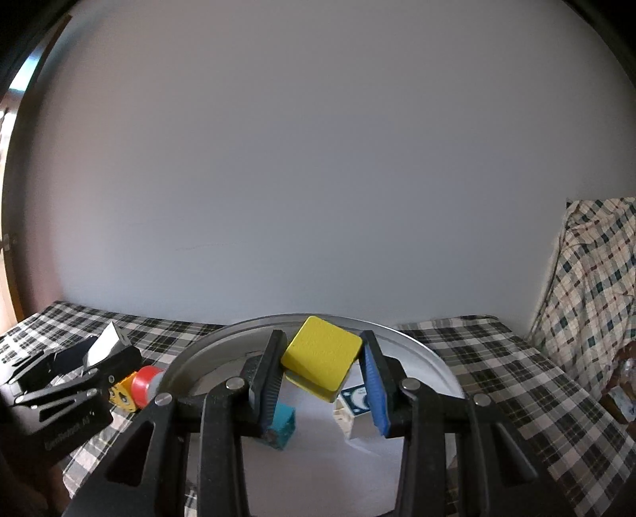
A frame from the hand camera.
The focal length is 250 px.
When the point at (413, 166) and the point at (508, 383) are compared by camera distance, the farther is the point at (413, 166).
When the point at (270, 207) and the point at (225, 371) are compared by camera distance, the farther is the point at (270, 207).
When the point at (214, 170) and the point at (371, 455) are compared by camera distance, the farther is the point at (214, 170).
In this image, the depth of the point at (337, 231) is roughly thirty-seven centimetres.
